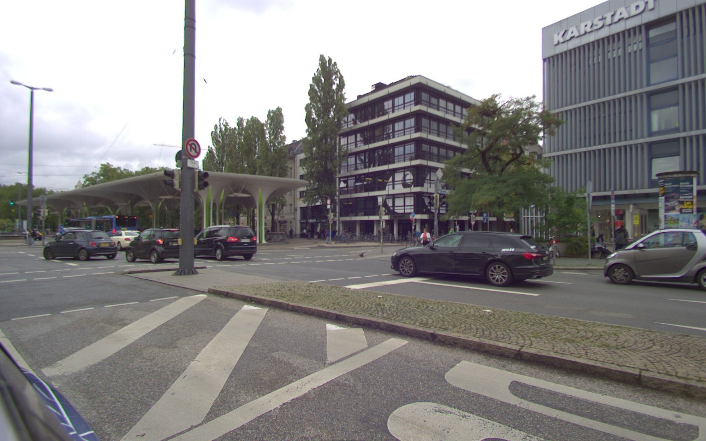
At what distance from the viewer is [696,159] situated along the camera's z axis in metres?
26.8

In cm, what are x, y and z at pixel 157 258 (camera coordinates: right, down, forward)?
(-825, 167, 1593)

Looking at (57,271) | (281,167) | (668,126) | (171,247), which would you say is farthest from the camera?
(281,167)

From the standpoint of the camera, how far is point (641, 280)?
387 inches

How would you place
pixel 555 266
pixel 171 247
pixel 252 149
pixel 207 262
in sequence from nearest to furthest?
pixel 555 266 → pixel 171 247 → pixel 207 262 → pixel 252 149

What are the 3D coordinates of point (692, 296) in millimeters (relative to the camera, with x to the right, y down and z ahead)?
(7702, 1670, 8178)

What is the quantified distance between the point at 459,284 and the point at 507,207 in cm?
1030

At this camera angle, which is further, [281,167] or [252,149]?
[252,149]

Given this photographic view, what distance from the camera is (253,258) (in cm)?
1862

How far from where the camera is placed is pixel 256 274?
11.7m

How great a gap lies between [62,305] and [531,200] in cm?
2050

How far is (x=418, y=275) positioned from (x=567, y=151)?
96.4 feet

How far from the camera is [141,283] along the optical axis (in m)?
9.76

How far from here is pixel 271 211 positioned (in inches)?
2822

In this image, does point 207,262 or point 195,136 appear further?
point 207,262

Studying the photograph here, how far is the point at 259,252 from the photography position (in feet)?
58.2

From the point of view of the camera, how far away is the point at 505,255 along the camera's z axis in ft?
30.7

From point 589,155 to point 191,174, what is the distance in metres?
35.8

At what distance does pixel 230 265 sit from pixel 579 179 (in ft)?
105

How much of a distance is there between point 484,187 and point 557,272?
39.1 feet

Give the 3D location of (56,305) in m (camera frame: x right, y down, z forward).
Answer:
(-5.55, 1.60, 7.00)

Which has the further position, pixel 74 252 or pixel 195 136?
pixel 74 252

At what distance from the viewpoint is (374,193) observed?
54774 mm
